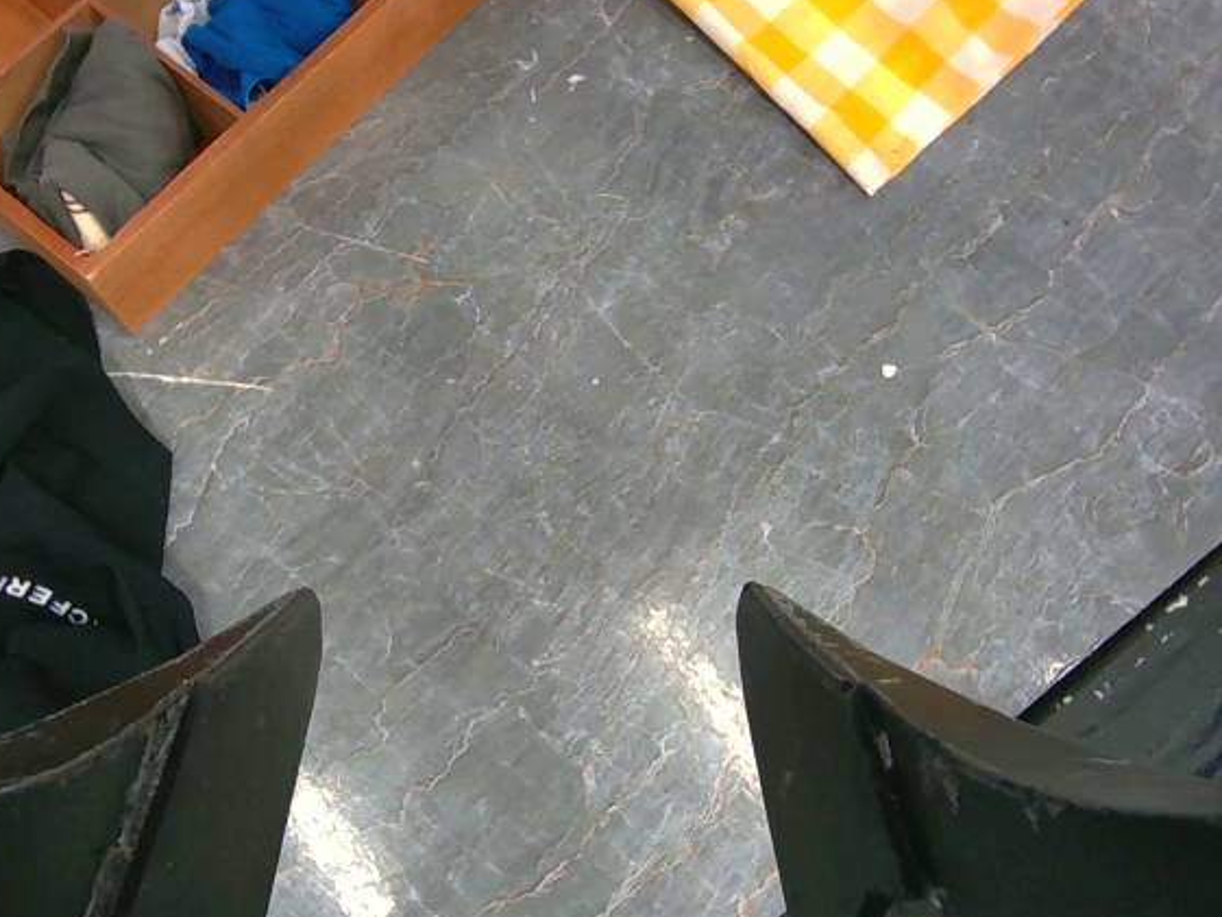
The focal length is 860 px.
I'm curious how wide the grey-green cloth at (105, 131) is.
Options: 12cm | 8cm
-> 8cm
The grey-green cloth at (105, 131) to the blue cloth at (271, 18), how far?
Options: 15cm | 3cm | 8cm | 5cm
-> 8cm
